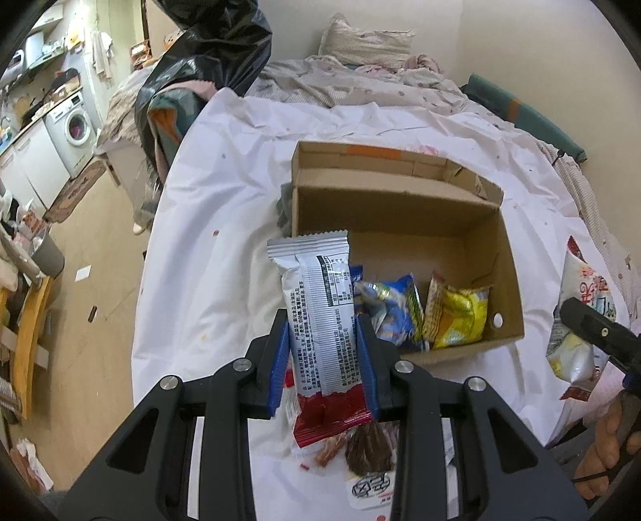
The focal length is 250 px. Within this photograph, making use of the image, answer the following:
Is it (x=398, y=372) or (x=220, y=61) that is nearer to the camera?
(x=398, y=372)

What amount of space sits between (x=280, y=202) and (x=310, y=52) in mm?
1353

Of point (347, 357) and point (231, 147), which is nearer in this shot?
point (347, 357)

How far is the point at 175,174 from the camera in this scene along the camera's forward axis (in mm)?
370

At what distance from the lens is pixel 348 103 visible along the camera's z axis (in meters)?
0.757

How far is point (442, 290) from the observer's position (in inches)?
12.55

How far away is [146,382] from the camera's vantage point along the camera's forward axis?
238mm

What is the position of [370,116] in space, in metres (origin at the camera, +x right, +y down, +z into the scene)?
(0.161, -0.465, 0.712)

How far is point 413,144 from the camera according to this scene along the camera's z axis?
56.7 centimetres

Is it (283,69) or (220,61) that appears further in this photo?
(283,69)

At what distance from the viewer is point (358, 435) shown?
0.220 m

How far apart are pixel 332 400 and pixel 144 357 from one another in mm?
304

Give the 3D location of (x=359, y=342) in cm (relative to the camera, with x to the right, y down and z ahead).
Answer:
(1.6, 3.7, 10.1)

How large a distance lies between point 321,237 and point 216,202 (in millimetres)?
334

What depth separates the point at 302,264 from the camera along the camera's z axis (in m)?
0.116

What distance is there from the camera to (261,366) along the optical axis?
0.080 m

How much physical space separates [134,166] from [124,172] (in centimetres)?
8.4

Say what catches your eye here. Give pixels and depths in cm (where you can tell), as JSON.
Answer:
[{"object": "washing machine", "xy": [76, 124]}, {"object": "pillow", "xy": [369, 40]}, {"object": "open cardboard box", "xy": [401, 209], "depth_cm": 29.1}, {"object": "white sheet", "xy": [224, 200], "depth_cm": 40.8}, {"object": "black plastic bag", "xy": [208, 52]}]
